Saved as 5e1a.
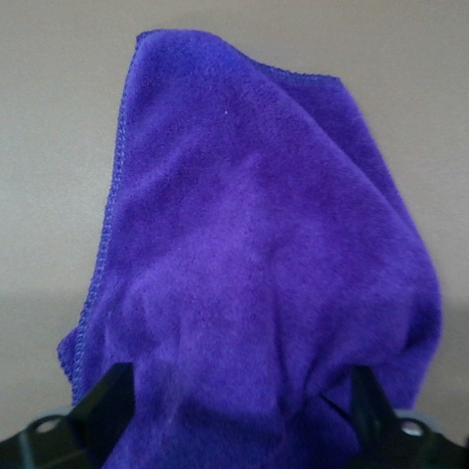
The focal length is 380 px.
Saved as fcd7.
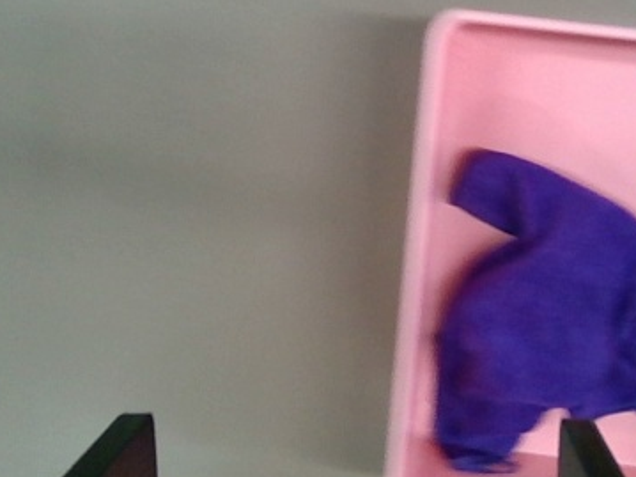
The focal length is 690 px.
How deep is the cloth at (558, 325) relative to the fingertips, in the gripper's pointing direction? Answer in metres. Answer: 0.25 metres
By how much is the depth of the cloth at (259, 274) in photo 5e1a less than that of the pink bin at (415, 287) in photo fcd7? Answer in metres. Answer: 0.20 metres
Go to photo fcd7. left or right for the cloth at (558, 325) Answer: right
